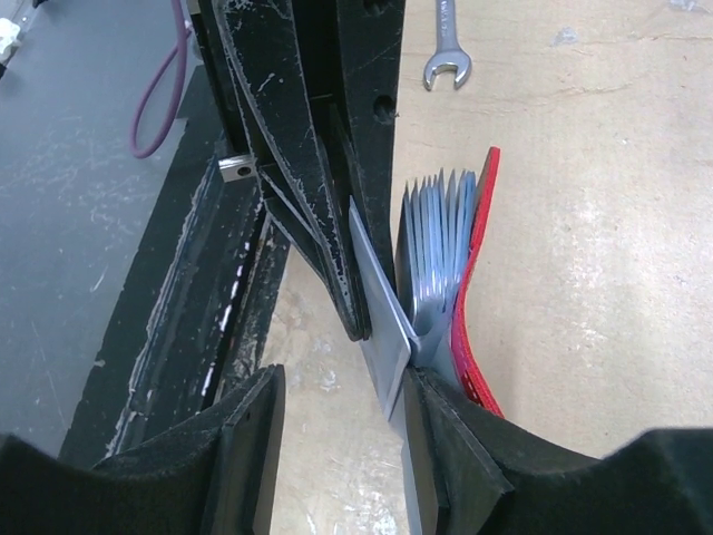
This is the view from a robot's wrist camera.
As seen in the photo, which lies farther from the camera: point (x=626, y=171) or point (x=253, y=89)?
Point (x=626, y=171)

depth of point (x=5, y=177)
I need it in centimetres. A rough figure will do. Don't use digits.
Fifty-five centimetres

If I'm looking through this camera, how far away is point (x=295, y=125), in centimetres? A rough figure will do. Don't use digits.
Sixteen centimetres

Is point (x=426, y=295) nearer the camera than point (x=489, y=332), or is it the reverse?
Point (x=426, y=295)

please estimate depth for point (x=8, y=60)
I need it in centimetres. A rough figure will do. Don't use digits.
Sixty-nine centimetres

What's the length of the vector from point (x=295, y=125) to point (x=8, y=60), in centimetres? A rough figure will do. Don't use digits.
Seventy-seven centimetres

